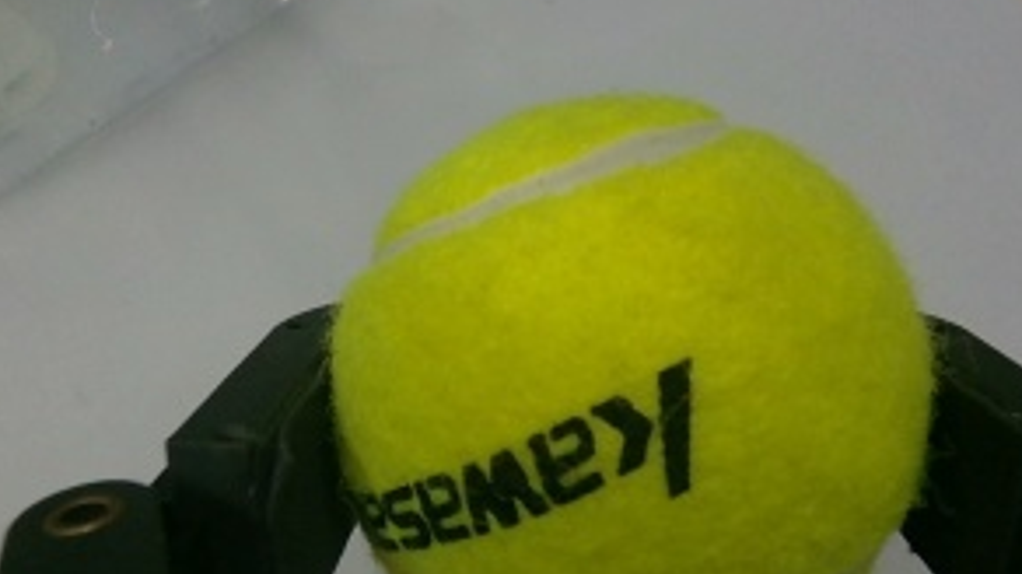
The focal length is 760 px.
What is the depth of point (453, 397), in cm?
6.8
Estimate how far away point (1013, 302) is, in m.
0.203
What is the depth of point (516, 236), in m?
0.068
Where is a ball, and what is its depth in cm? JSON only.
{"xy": [631, 397], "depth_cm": 6.4}
